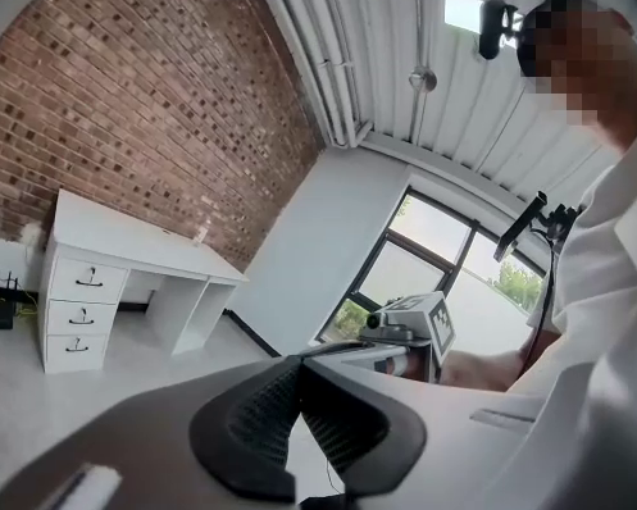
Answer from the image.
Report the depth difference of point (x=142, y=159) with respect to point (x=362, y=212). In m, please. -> roughly -1.5m
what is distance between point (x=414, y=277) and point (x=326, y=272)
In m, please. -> roughly 1.2m
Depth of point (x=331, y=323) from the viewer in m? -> roughly 2.5m
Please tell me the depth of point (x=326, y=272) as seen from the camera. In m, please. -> roughly 2.3m
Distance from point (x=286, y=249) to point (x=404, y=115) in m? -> roughly 2.2m
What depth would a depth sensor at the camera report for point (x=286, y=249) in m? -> roughly 2.5m
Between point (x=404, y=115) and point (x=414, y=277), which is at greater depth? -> point (x=414, y=277)
